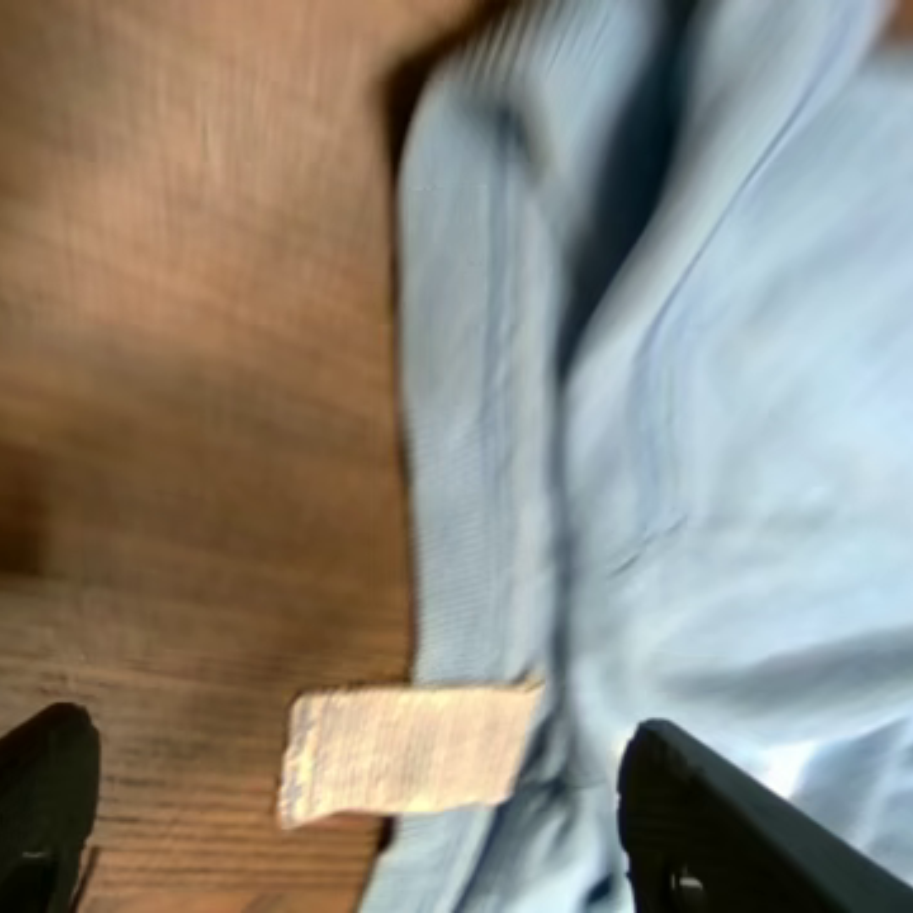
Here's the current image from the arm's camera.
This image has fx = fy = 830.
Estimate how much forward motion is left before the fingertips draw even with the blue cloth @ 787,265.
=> 0.072 m
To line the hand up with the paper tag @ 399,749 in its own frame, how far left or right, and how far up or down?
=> Right by 0.007 m, then down by 0.040 m
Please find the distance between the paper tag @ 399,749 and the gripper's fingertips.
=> 0.056 m
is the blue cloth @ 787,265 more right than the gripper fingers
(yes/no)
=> Yes
